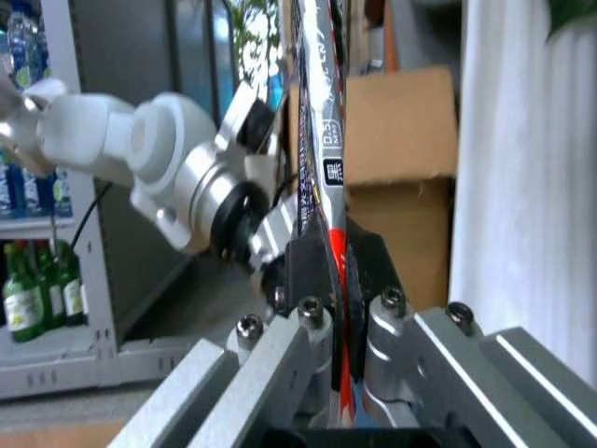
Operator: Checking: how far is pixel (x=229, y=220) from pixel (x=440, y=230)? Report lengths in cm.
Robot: Straight line: 49.9 centimeters.
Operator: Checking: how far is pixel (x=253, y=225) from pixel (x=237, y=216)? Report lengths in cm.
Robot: Straight line: 1.9 centimeters.
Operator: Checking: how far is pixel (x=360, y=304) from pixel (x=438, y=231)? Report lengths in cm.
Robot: Straight line: 62.3 centimeters.
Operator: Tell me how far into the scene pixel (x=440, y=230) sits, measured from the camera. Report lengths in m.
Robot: 0.647 meters or so.
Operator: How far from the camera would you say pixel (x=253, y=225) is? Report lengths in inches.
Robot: Estimated at 12.9 inches.
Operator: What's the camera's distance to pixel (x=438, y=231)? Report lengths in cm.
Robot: It's 64.8 centimeters away.
